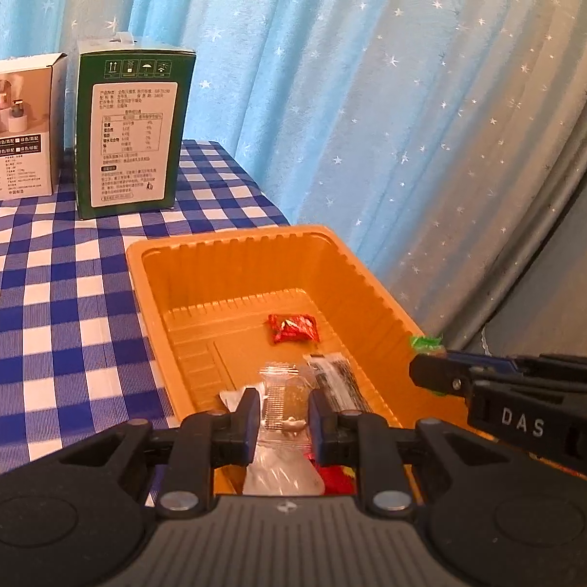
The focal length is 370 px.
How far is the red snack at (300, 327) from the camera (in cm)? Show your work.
Physical size ≈ 4.3 cm
Edges: (272, 328), (317, 327)
Size in the image = √((317 − 272)² + (328 − 327)²) = 45 px
Depth = focal length × physical size / size in the image = 370 × 4.3 / 45 = 35.4 cm
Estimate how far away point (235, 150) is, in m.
0.72
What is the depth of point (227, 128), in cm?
66.4
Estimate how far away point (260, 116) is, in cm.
70.2
